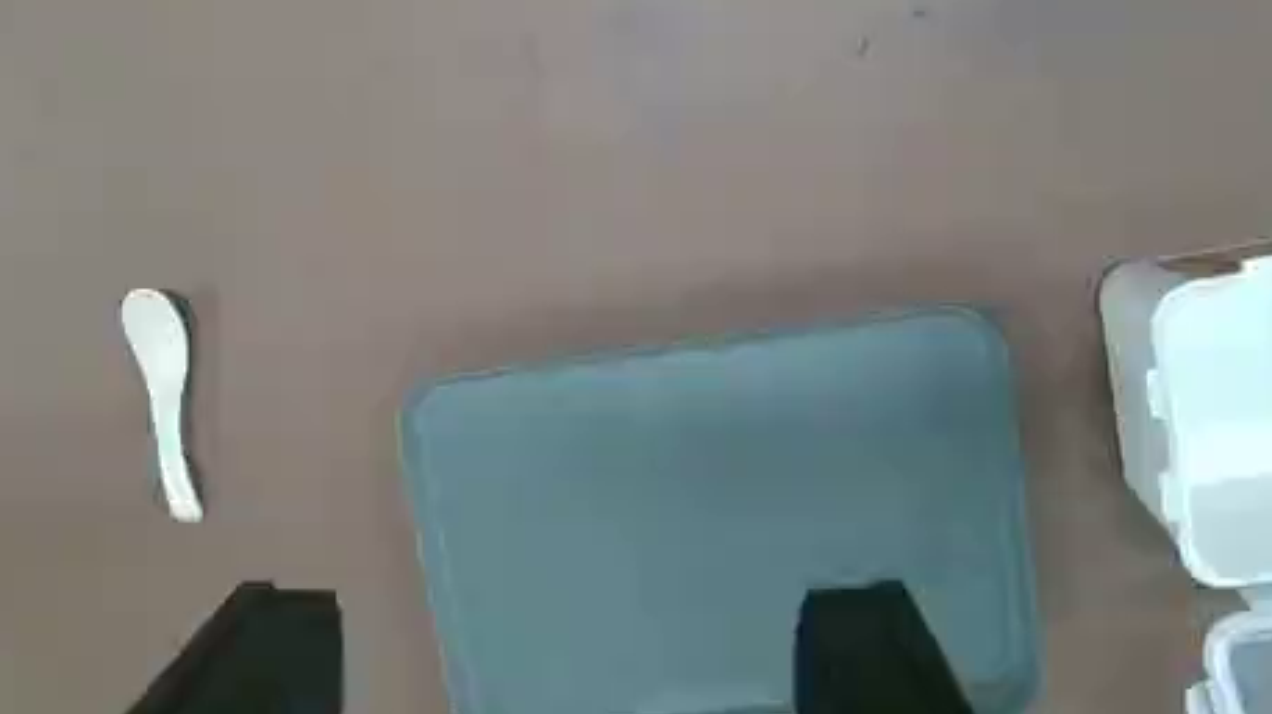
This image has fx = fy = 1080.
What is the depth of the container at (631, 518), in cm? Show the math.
True size ~ 34.9 cm
Opposite edges: (427, 576), (1020, 507)
Size in pixels = sqrt((1020 - 427)**2 + (576 - 507)**2) = 597 px
Depth = focal length * true size / size in pixels = 1080 * 34.9 / 597 = 63.1 cm
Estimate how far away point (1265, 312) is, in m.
0.581
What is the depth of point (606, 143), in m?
0.606
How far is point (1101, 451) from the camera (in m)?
0.605
